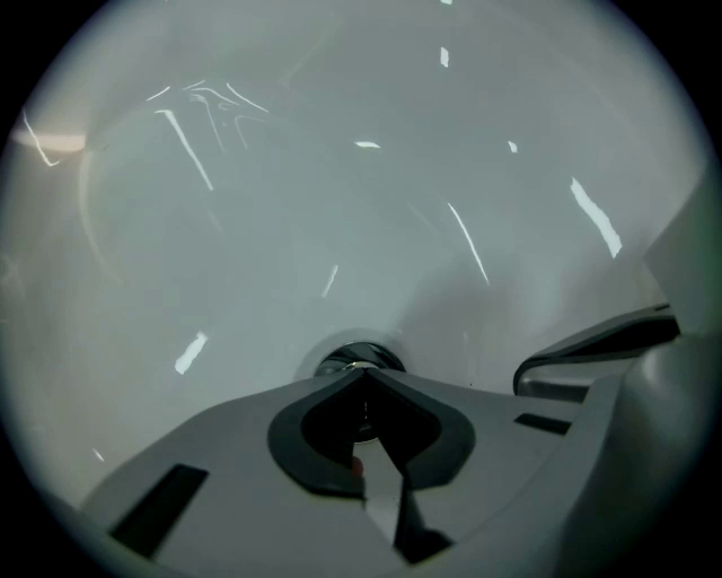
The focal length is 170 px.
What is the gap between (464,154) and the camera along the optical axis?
0.122 metres

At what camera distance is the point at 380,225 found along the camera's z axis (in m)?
0.116

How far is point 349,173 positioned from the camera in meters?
0.115

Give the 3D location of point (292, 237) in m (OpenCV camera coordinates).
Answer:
(-0.046, -0.033, 0.106)

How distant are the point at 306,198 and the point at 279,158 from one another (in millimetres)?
49

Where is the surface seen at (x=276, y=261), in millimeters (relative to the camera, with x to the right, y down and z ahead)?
(-56, -17, 106)

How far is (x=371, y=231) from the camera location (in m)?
0.114

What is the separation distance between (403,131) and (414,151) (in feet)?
0.084

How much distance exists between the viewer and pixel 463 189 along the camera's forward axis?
123mm

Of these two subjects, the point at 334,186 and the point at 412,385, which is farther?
the point at 334,186

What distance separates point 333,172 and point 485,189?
0.444 feet

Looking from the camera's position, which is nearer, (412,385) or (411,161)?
(412,385)

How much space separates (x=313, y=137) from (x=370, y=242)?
10.8 centimetres

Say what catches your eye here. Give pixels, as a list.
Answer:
- drain stopper (358, 360)

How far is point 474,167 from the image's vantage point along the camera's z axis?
12.2 cm

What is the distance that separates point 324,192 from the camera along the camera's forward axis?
111mm

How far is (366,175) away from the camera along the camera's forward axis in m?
0.117
